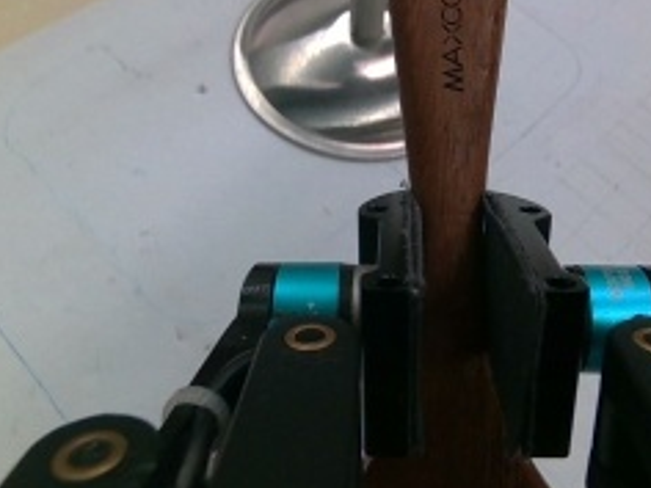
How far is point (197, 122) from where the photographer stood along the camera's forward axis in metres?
0.324

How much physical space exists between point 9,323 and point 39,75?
0.458 feet

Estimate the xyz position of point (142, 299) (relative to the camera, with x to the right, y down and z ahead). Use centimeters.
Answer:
(-8.2, 2.5, 28.3)

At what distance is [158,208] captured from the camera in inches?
11.92

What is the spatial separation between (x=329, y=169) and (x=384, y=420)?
9.42 inches

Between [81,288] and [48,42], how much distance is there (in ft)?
0.503

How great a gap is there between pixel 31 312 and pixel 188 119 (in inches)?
4.73

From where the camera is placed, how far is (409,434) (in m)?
0.080

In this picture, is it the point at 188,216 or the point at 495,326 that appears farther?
the point at 188,216

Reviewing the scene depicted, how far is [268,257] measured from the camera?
29.1cm

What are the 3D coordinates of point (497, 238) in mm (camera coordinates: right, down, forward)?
(27, -1, 93)

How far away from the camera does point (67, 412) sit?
263 mm

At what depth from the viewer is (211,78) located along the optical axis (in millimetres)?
337

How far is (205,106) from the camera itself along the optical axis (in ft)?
1.077

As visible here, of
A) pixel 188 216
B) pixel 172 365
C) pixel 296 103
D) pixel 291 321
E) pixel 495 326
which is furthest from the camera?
pixel 296 103

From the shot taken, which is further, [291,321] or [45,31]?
[45,31]

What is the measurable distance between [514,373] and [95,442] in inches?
2.11

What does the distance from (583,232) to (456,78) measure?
9.20 inches

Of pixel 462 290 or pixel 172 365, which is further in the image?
pixel 172 365

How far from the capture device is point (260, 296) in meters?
0.083

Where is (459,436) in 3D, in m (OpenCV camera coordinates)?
(0.022, 0.031, 0.097)

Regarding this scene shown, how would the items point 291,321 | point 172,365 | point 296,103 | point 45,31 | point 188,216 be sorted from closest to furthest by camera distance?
point 291,321
point 172,365
point 188,216
point 296,103
point 45,31

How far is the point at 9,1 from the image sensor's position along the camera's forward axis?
0.375 m
